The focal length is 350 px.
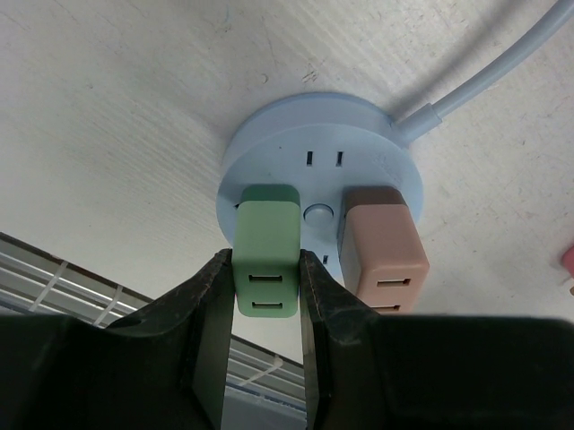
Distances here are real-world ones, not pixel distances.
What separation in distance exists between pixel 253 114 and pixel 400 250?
9.1cm

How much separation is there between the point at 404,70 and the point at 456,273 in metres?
0.158

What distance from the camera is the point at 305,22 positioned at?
141 millimetres

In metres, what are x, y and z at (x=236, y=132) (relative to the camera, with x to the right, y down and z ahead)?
(-0.021, -0.042, 0.172)

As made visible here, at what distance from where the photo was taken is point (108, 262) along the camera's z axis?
0.245m

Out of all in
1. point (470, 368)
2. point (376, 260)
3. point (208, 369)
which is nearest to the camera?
point (470, 368)

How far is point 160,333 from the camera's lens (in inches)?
2.31

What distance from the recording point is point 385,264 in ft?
0.427

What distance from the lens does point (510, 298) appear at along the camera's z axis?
0.884ft

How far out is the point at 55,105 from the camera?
0.542ft

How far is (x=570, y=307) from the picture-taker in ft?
0.910

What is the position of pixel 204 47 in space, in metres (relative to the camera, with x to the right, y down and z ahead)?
(-0.032, -0.072, 0.147)

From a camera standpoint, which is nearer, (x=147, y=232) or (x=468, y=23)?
(x=468, y=23)

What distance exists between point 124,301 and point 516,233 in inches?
11.40

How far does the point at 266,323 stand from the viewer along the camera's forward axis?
297 millimetres

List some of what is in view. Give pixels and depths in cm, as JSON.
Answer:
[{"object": "blue round socket", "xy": [314, 125], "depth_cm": 14.1}, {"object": "brown plug", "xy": [384, 237], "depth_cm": 13.7}, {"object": "green plug", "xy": [266, 242], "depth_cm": 13.7}]

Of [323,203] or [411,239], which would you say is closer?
[411,239]

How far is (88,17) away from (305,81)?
3.62 inches
